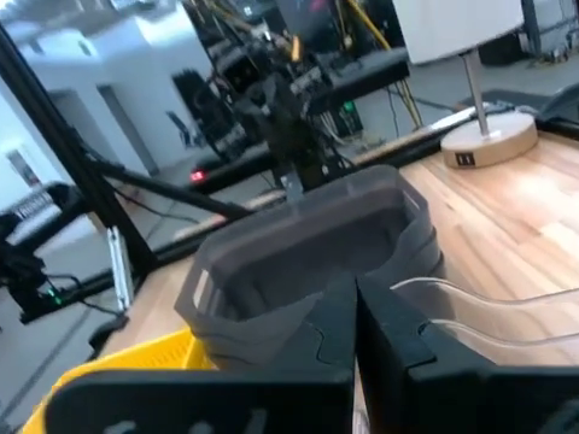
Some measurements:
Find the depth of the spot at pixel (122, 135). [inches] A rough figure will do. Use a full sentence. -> The estimated depth of the spot at pixel (122, 135) from the camera is 184 in.
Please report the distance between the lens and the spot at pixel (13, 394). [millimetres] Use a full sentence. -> The z-distance from the camera to the spot at pixel (13, 394) is 2429 mm.
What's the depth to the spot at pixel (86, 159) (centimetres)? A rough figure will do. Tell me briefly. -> The depth of the spot at pixel (86, 159) is 70 cm.
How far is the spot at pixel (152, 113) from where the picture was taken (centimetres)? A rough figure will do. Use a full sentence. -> The spot at pixel (152, 113) appears at a camera distance of 470 cm.
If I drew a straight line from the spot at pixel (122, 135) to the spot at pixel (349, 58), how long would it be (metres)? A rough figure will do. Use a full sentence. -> Taking depth into account, the spot at pixel (122, 135) and the spot at pixel (349, 58) are 4.02 m apart.
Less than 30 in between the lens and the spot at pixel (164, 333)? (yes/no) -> yes
